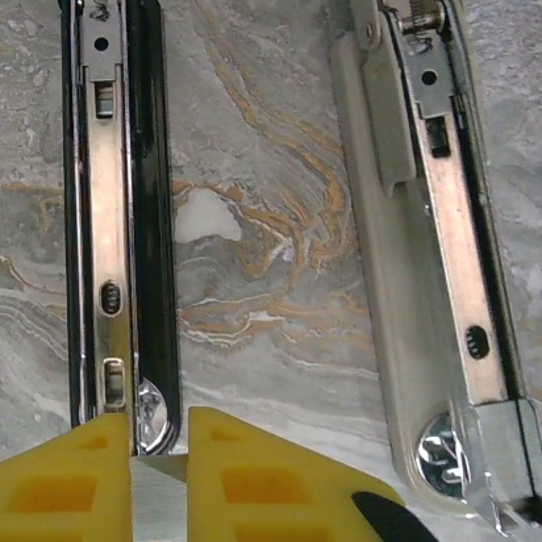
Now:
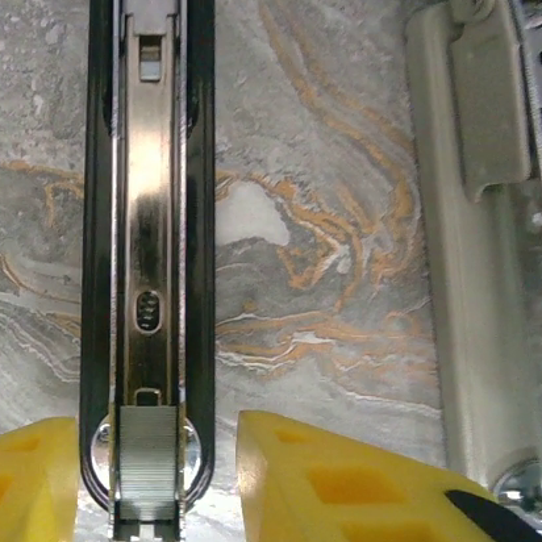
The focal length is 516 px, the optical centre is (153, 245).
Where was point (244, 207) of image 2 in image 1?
[201, 210]
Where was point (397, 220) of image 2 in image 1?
[332, 214]
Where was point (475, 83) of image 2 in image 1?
[378, 99]
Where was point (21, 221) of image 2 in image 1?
[22, 231]
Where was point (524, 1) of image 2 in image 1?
[406, 33]
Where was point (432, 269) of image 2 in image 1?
[363, 254]
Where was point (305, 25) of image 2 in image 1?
[245, 55]
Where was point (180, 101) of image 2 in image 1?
[128, 133]
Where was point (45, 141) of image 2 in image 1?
[37, 165]
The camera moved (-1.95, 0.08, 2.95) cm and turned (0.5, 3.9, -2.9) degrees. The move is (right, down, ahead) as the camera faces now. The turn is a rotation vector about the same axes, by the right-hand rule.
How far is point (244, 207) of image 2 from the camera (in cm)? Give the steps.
In image 1: (201, 210)
Lens distortion: small
Corrected for the turn = (201, 210) rotated by (-0.5, -3.9, 2.9) degrees = (167, 216)
Shift in x = 167 - 244 = -77 px
Pixels from centre = 167 - 153 = 14 px
Depth = (focal length · move right - pixels from centre · move ahead) / shift = (516 · (-1.95) - 14 · 2.95) / (-77) = (-1006.2 - 41.3) / (-77) = -1047.5 / (-77) = 13.6 cm
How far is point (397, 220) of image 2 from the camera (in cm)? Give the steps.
In image 1: (332, 214)
Lens distortion: small
Corrected for the turn = (332, 214) rotated by (-0.5, -3.9, 2.9) degrees = (295, 227)
Shift in x = 295 - 397 = -102 px
Pixels from centre = 295 - 153 = 142 px
Depth = (focal length · move right - pixels from centre · move ahead) / shift = (516 · (-1.95) - 142 · 2.95) / (-102) = (-1006.2 - 418.9) / (-102) = -1425.1 / (-102) = 14.0 cm
